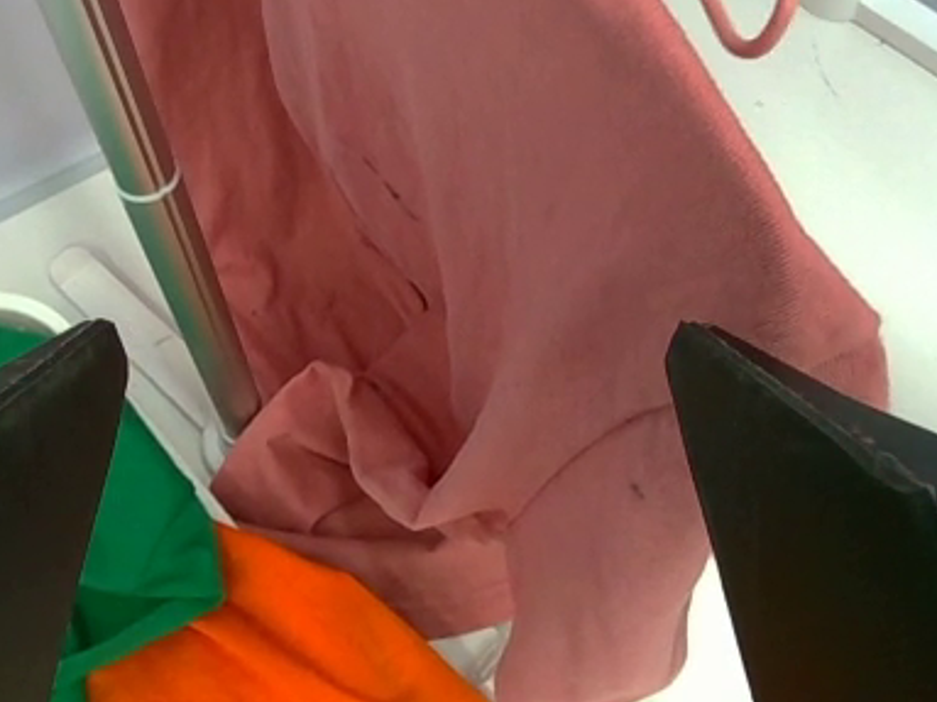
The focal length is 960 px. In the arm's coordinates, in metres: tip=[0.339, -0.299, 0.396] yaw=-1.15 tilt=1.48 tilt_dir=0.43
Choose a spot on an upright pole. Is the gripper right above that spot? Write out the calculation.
Upright pole: at (91, 47)
Going straight down, the gripper lands at: (453, 699)
Error right in the image ≈ -0.095 m
Error up in the image ≈ 0.130 m
Image right, in the arm's axes = (cos(yaw), sin(yaw)) = (cos(-1.15), sin(-1.15)) = (0.408, -0.913)
Image up, in the arm's axes = (-sin(yaw), cos(yaw)) = (0.913, 0.408)
Move = error right × image right + error up × image up = -0.095 × (0.408, -0.913) + 0.130 × (0.913, 0.408) = (0.080, 0.140) m
Target = tip + move = (0.339, -0.299) + (0.080, 0.140) = (0.419, -0.159) m
Length of the move = √(0.080² + 0.140²) = 0.161 m
Lined up (within 0.02 m)? 0.161 ≥ 0.02, so no
